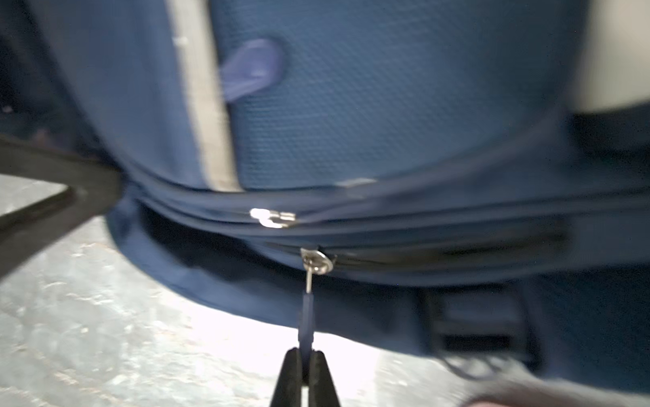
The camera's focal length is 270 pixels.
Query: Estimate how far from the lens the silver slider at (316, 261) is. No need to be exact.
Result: It's about 0.12 m away.
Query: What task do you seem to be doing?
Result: I seem to be pulling a zipper on a blue bag.
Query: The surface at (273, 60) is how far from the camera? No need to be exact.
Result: Looks like 0.07 m.
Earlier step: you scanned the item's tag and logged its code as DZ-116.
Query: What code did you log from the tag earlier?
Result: DZ-116
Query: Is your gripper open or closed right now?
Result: It is closed, pinching a thin blue pull tab.
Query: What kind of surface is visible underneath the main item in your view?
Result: It is a light grey, mottled surface with a bright patch of glare.
